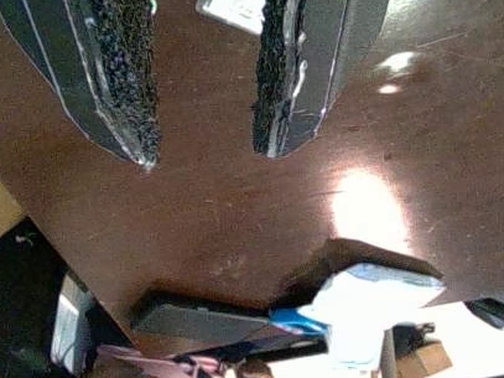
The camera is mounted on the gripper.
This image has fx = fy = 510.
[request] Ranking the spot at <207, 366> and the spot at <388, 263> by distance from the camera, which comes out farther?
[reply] spot at <207, 366>
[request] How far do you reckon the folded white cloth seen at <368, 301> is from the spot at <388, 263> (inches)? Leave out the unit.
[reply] 1.9
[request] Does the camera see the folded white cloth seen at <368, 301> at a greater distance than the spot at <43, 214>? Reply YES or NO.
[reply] YES
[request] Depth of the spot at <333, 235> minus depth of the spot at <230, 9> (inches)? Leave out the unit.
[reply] 8.1
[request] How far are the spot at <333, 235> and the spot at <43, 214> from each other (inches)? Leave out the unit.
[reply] 10.4
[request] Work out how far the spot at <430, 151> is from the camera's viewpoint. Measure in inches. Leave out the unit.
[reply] 16.5
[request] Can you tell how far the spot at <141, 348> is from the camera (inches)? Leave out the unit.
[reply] 25.1
